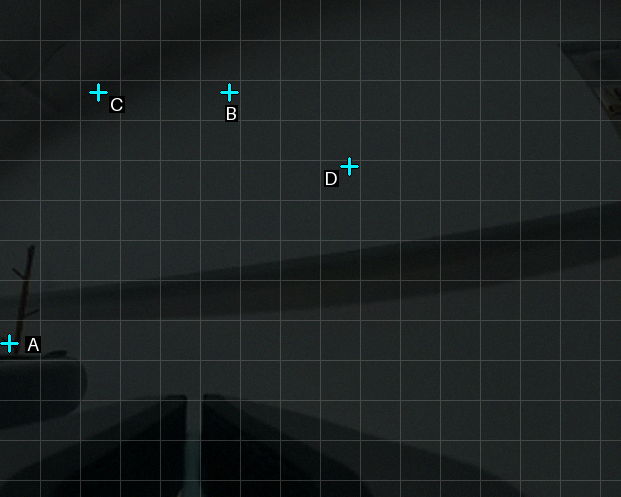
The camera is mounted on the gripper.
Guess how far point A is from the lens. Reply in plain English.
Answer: Somewhere near 100.1 cm.
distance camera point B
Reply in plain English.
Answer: 138.7 cm from the camera.
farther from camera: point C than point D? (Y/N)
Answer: Y.
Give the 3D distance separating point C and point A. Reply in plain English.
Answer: Roughly 187.3 cm.
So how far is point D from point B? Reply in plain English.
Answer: Looks like 74.7 cm.
